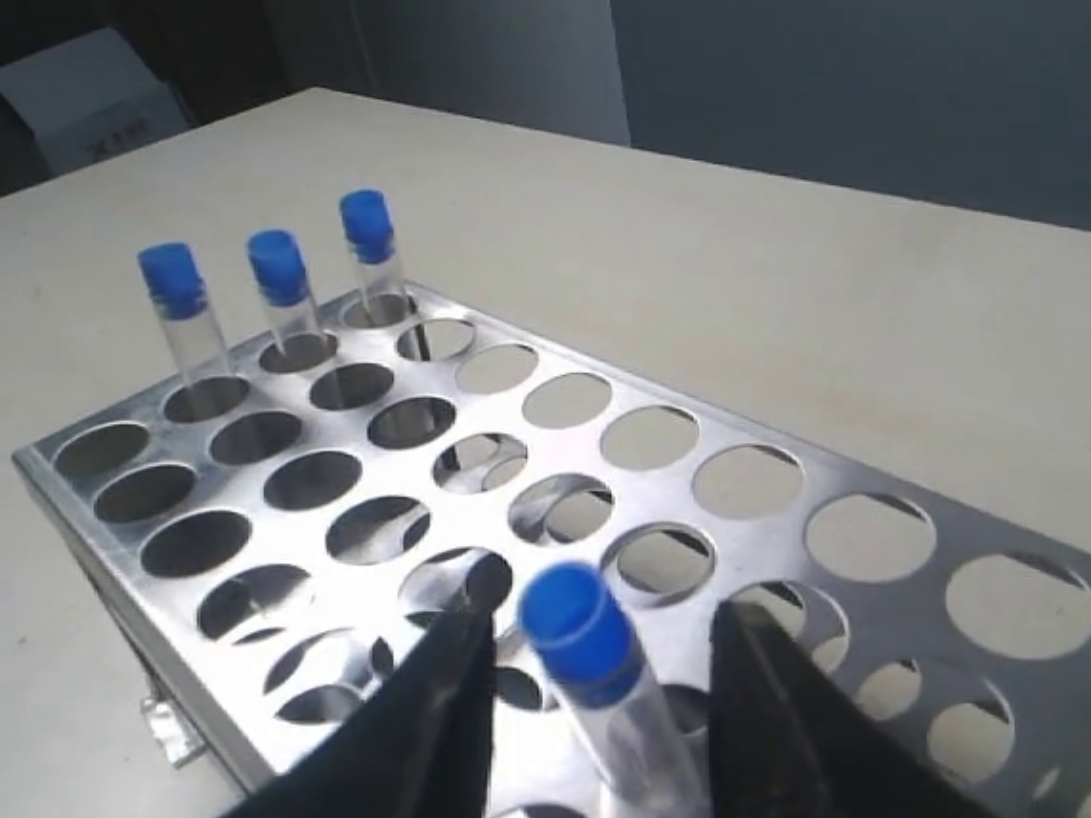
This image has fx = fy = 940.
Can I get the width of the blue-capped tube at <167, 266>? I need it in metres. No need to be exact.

About 0.01 m, judging by the image.

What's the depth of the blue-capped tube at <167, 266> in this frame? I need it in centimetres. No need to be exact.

Roughly 22 cm from the viewpoint.

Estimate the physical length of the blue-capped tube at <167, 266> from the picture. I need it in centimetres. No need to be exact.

Around 4 cm long.

